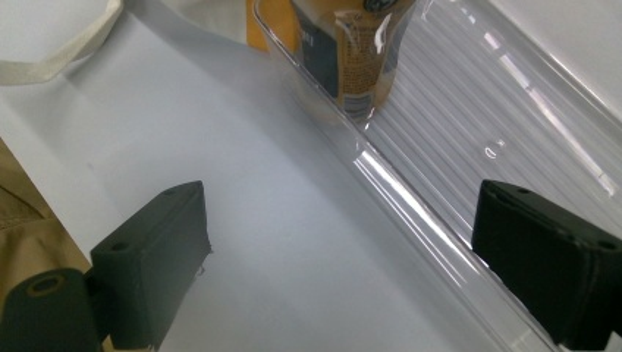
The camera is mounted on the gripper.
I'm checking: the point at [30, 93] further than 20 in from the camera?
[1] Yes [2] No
2
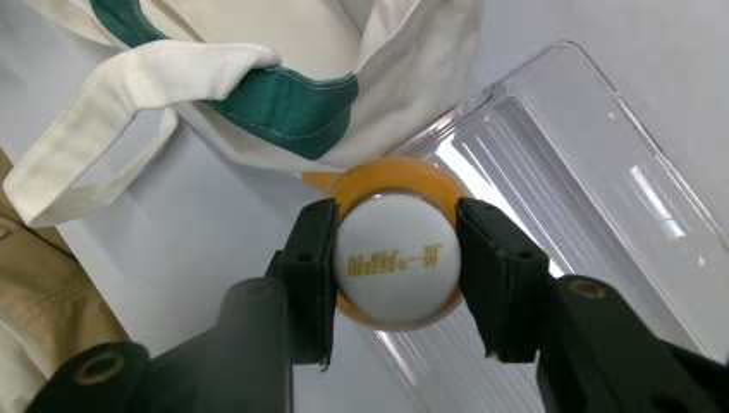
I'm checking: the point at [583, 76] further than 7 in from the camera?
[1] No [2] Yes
2
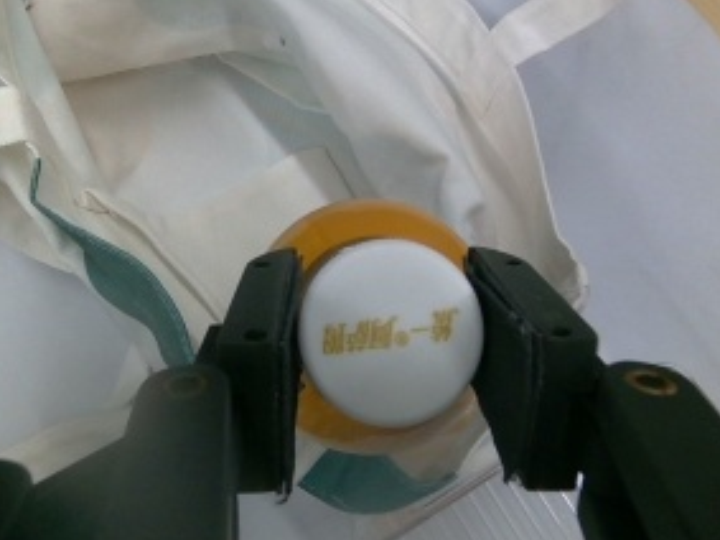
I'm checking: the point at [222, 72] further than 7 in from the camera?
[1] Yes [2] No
1
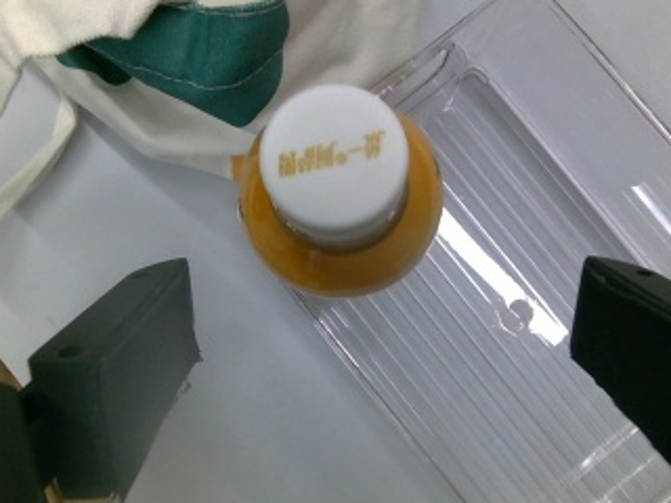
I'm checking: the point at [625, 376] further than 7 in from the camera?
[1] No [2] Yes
1
